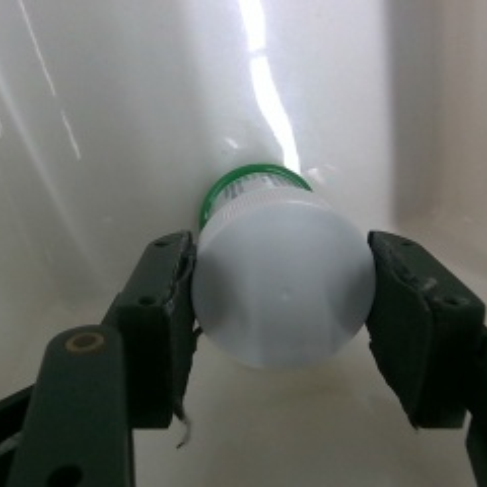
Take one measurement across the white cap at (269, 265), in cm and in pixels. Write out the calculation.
Physical size ≈ 3.6 cm
Endpoints: (195, 265), (374, 265)
Size in the image = 374 - 195 = 179 px
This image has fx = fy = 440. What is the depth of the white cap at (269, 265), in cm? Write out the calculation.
Depth = focal length * physical size / size in the image = 440 * 3.6 / 179 = 8.8 cm
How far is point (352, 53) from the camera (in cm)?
14.5
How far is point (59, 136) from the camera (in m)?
0.14
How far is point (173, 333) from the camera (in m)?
0.07
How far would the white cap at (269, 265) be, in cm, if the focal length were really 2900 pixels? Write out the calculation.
Depth = focal length * physical size / size in the image = 2900 * 3.6 / 179 = 58.3 cm
